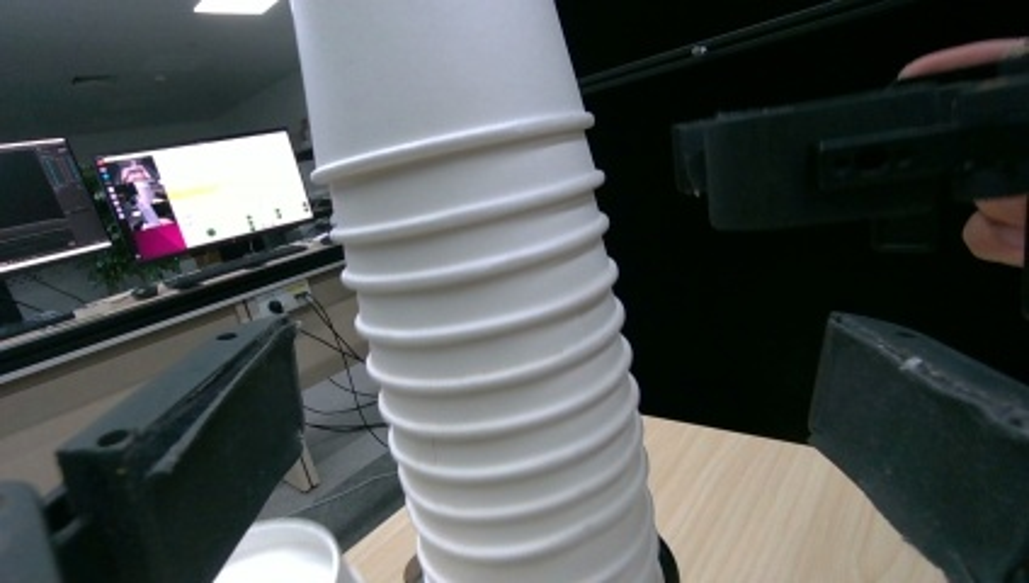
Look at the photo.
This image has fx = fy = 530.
[INFO] camera depth of the computer monitor at pixel (209, 193): 1.67 metres
[INFO] estimated width of the computer monitor at pixel (209, 193): 0.31 metres
